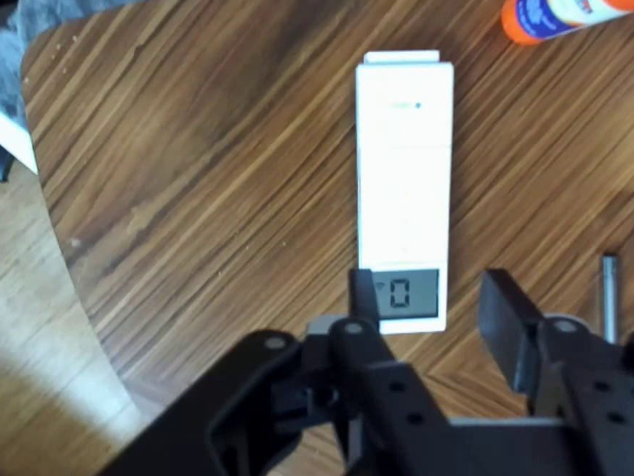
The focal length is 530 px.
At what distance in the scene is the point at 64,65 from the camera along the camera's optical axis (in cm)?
24.4

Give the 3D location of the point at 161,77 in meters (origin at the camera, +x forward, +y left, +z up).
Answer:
(0.246, 0.071, 0.074)

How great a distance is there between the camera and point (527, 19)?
22.2cm

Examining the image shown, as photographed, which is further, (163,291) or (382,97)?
(163,291)

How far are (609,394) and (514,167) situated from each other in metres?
0.18

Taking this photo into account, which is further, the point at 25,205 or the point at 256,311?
the point at 25,205

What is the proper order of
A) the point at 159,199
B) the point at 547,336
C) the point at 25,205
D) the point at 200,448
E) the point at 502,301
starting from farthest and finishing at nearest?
the point at 25,205 → the point at 159,199 → the point at 502,301 → the point at 547,336 → the point at 200,448

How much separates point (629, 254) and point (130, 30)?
0.880 ft

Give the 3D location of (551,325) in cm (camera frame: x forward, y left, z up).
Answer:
(12.5, -5.7, -2.1)

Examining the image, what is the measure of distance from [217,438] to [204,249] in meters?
0.18

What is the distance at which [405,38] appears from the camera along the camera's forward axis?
24.6 cm

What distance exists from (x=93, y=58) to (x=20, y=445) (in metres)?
1.40

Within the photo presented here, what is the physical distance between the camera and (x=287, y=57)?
0.25 metres

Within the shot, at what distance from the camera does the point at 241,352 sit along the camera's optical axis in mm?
115

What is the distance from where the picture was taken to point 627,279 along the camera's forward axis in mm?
274

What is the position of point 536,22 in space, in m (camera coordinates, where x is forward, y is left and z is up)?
(0.218, -0.091, 0.089)

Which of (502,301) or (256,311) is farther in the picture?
(256,311)

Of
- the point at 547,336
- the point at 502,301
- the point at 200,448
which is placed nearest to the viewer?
the point at 200,448

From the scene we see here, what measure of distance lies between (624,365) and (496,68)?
178 mm

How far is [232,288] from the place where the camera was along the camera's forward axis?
268mm

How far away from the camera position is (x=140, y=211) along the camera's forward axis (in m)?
0.26

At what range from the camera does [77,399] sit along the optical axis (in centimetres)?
132.3

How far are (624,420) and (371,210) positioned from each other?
168mm
